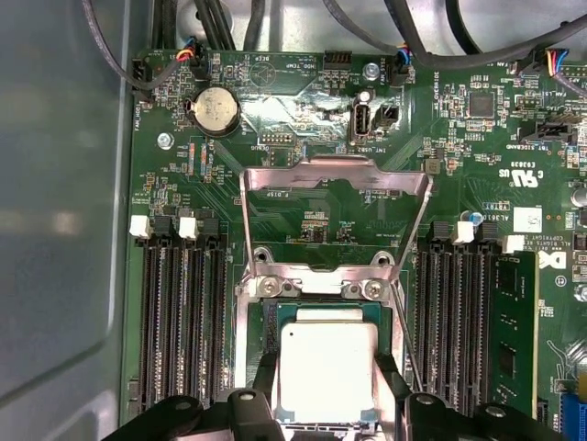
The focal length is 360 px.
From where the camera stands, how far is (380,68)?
0.168m

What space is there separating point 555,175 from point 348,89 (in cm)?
10.3

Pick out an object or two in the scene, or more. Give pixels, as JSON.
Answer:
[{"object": "raised sheet-metal cpu cover", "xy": [334, 170]}]

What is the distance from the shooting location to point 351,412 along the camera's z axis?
157 millimetres

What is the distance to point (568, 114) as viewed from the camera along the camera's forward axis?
0.165 metres

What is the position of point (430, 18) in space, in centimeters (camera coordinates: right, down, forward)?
(7.0, -10.5, 18.2)

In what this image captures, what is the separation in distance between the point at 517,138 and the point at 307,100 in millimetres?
99

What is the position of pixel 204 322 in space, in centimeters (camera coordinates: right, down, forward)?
(-3.9, 4.3, 16.4)

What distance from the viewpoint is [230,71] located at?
0.169 m

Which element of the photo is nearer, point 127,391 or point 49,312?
point 49,312

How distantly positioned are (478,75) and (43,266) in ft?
0.636

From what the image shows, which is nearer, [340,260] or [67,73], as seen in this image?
[67,73]

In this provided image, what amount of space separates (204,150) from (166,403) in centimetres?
10.9

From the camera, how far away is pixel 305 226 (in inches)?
6.56

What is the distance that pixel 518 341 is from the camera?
0.140 meters

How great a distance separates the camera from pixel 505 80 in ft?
0.549

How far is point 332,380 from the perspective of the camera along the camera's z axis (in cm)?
15.4

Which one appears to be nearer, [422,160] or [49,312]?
[49,312]
